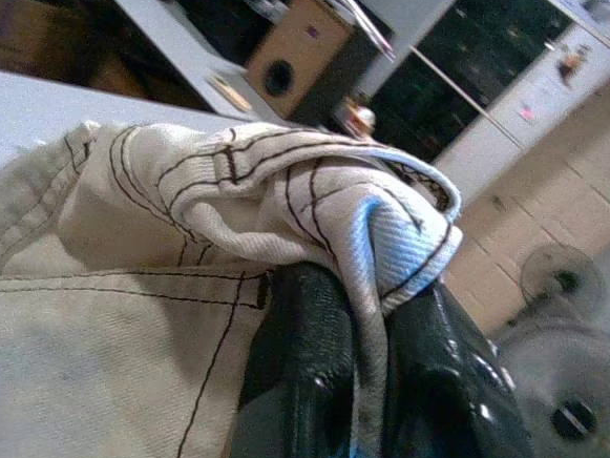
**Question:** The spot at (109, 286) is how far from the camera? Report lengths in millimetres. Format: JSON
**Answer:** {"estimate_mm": 122}

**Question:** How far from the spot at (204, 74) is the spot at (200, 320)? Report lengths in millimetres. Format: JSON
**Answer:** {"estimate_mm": 956}

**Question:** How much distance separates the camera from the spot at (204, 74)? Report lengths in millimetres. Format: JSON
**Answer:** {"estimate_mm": 961}

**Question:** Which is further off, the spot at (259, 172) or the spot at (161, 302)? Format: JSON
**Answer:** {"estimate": "spot at (161, 302)"}

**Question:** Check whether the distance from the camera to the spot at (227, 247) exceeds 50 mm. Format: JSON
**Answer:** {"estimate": true}

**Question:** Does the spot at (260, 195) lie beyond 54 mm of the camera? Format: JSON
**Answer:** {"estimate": true}

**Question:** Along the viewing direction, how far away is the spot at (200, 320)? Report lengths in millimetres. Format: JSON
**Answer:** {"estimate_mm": 104}

